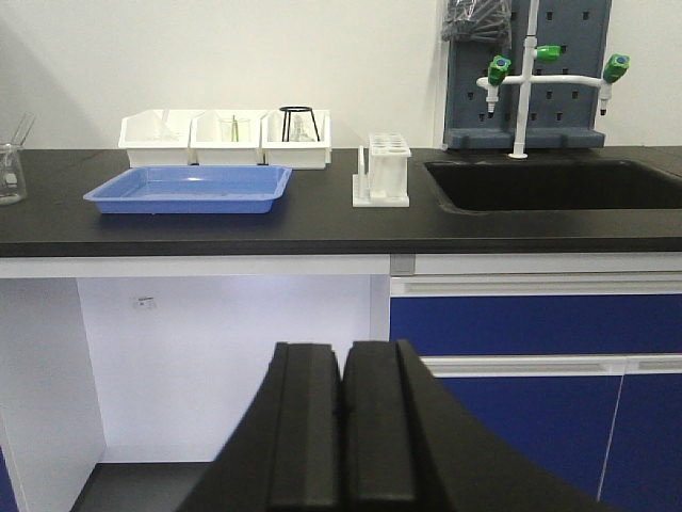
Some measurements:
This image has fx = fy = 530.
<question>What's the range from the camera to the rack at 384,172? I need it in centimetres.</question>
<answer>93.2 centimetres.</answer>
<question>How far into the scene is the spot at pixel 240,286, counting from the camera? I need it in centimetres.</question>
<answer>120.3 centimetres.</answer>
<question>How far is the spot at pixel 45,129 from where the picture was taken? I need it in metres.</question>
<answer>1.453 metres.</answer>
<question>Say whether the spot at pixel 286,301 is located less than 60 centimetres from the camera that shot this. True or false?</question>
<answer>False.</answer>
